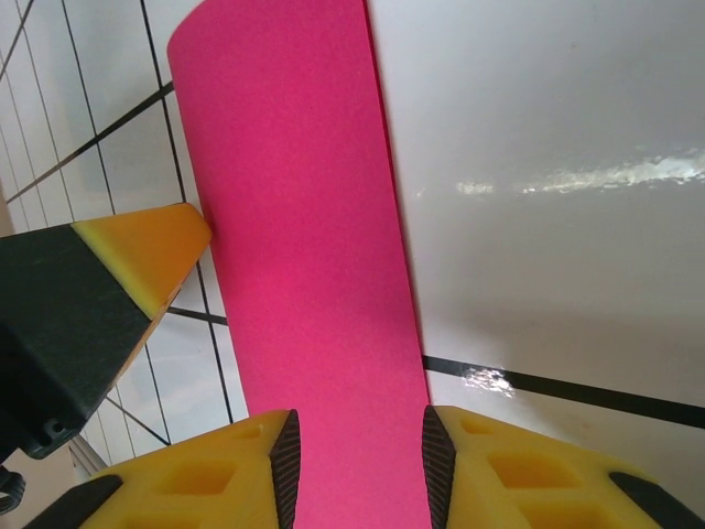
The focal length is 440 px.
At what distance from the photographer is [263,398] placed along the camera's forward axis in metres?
0.181

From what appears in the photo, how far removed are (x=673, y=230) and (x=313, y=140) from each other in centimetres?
8.9

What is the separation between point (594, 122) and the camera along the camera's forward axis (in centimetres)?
7.5

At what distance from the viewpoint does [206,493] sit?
0.230 feet

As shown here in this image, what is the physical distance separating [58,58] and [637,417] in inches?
13.49

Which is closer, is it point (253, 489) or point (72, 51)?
point (253, 489)

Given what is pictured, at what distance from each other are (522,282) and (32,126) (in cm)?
42.0

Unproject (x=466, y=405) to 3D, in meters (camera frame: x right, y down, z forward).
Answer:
(0.028, 0.034, 0.108)

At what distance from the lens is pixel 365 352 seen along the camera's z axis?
0.424 feet

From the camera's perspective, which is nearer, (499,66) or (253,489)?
(253,489)

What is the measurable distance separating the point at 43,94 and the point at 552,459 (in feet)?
1.277

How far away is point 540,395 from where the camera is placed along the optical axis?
0.093 m

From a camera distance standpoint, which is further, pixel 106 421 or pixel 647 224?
pixel 106 421

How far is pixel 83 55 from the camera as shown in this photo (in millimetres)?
239

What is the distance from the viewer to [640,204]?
73 millimetres

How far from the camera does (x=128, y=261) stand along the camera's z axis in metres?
0.127

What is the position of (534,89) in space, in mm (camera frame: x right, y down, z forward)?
(34, -33, 80)
